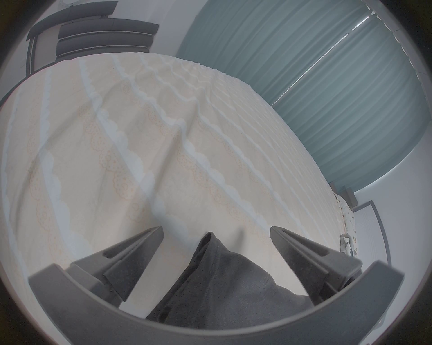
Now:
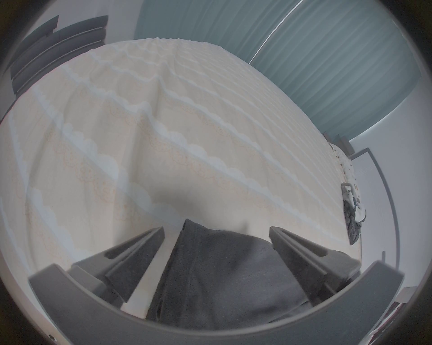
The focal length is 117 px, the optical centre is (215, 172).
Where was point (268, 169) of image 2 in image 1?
[276, 209]
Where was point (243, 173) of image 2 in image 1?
[253, 208]
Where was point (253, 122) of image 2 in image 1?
[269, 162]
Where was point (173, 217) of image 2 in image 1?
[182, 233]
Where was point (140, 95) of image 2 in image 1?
[177, 111]
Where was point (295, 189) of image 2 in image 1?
[297, 233]
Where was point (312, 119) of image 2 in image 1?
[321, 168]
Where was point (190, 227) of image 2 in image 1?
moved
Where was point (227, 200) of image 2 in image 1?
[235, 229]
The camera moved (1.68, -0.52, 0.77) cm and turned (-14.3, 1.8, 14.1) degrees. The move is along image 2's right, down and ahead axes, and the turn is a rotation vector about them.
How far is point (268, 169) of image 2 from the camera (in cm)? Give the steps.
Same point in image 1: (276, 209)
Lens distortion: too large to triangulate
Estimated depth ≈ 19.2 cm
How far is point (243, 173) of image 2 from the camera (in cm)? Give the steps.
Same point in image 1: (253, 208)
Lens distortion: small
Corrected for the turn = (253, 208) rotated by (14.3, -1.8, -14.1) degrees = (252, 169)
Parallax in x = 252 - 243 = 9 px, too small to triangulate
Estimated depth ≈ 16.0 cm
